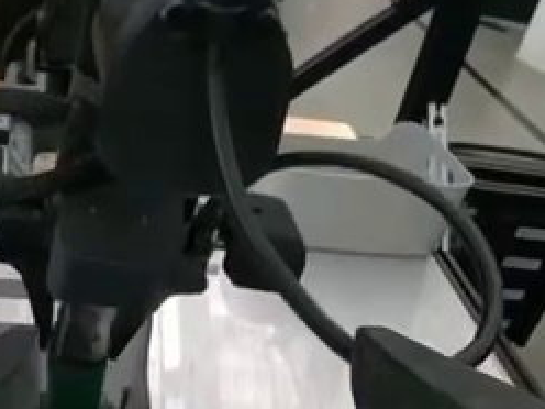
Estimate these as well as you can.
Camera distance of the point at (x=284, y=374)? roughly 514 mm
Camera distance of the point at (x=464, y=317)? roughly 638 mm
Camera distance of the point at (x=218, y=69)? roughly 212 mm
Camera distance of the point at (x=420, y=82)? roughly 762 mm
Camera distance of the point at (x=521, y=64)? roughly 4155 mm
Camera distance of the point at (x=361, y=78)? roughly 3616 mm
